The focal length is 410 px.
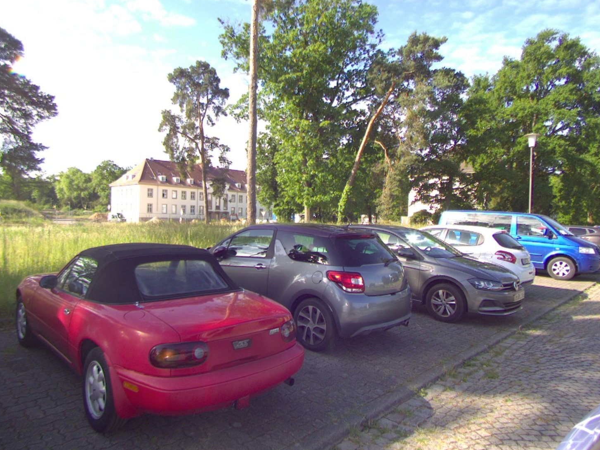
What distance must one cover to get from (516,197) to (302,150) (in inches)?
1348

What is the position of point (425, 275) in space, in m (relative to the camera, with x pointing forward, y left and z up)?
(7.00, -2.04, -0.81)

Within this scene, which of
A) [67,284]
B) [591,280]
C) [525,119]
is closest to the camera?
[67,284]

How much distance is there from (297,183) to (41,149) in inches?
1090

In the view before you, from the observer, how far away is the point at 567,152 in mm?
52968

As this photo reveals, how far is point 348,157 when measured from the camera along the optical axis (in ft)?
145

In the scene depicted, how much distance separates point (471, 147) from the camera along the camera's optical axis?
54.5 meters

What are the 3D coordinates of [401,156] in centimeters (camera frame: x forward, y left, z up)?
(4483, -1071, 706)

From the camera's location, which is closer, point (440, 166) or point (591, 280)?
point (591, 280)

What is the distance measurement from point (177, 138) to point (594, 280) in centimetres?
4948

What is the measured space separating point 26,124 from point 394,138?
37.7 m

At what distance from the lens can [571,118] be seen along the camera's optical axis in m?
52.8

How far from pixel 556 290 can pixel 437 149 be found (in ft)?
147

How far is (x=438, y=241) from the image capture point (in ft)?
27.0

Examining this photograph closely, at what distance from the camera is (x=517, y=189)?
167 ft

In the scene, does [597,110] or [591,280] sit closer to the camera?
[591,280]

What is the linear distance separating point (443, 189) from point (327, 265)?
4918 centimetres

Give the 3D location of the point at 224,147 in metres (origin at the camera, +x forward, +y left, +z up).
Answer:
(53.84, 10.18, 10.03)

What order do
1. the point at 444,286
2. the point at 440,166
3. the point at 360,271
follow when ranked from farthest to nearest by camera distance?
the point at 440,166, the point at 444,286, the point at 360,271

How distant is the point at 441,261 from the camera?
693cm

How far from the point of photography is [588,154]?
54305 millimetres

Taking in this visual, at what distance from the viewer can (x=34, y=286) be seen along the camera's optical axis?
3.71m

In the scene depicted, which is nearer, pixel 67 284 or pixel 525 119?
pixel 67 284
